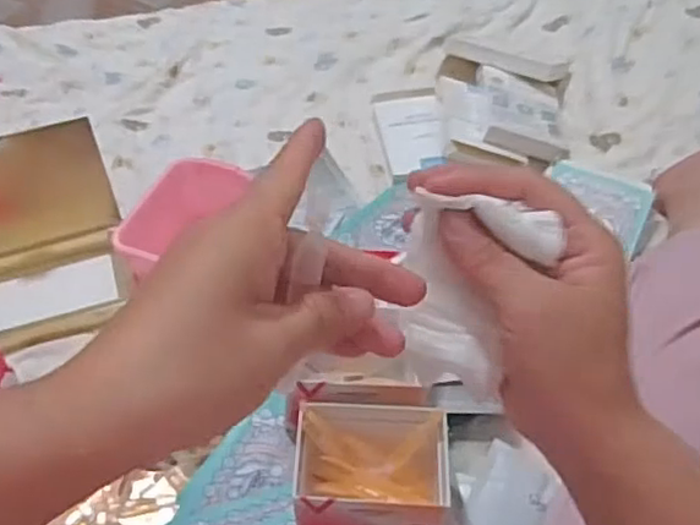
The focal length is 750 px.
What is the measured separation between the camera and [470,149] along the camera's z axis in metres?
0.93

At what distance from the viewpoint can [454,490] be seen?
0.64m

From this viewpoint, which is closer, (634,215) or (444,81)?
(634,215)

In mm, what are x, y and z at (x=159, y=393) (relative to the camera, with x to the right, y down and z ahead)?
(-55, 38, 211)

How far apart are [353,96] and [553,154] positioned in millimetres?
321

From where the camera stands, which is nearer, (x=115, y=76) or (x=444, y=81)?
(x=444, y=81)

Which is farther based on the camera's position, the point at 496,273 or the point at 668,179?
the point at 668,179

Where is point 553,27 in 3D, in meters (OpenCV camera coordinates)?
(0.314, -0.364, 1.205)

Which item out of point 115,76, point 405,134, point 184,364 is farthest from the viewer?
point 115,76

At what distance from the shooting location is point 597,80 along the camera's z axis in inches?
43.79

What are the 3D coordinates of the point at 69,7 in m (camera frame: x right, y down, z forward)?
(-0.934, -0.844, 2.460)

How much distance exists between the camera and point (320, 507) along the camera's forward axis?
554 mm

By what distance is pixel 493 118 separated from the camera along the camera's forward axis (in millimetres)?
959

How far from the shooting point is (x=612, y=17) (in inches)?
47.47

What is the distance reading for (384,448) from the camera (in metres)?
0.61

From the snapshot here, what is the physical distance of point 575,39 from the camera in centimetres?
117.7

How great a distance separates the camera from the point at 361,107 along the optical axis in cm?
109.9

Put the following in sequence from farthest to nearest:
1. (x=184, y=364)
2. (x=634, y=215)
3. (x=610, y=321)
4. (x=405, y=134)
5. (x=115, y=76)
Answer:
1. (x=115, y=76)
2. (x=405, y=134)
3. (x=634, y=215)
4. (x=610, y=321)
5. (x=184, y=364)

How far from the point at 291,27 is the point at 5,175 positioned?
22.91 inches

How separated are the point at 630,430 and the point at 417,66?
92.5cm

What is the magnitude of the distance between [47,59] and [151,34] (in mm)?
180

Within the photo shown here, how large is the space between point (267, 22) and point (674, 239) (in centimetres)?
72.4

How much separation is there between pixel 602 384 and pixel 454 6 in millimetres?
1079
